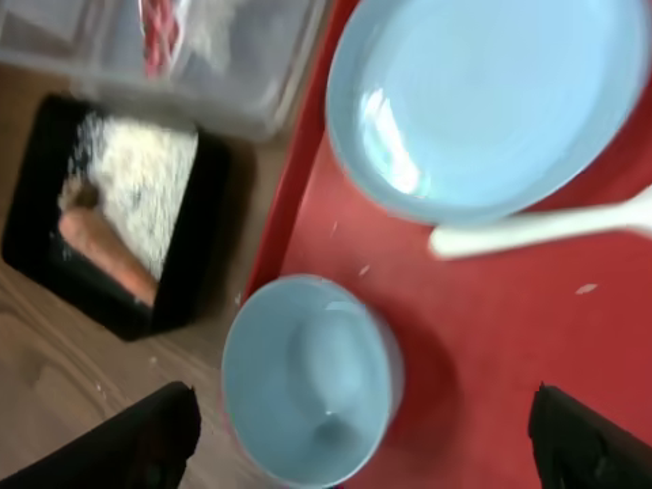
(1) Estimate the distance between the camera and the spot at pixel (611, 106). Measure in inches. Reply in plain English.
Solution: Approximately 8.3 inches.
(2) What distance separates the spot at pixel (257, 151) from the camera? Measure in inches. Reply in plain English.
Solution: It's about 14.2 inches away.
(3) is there a white spoon here
Solution: Yes
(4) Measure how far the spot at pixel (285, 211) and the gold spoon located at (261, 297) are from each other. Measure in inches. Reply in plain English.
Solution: I can't tell, because I don't see any gold spoon.
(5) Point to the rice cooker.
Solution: I don't see any rice cooker in this image.
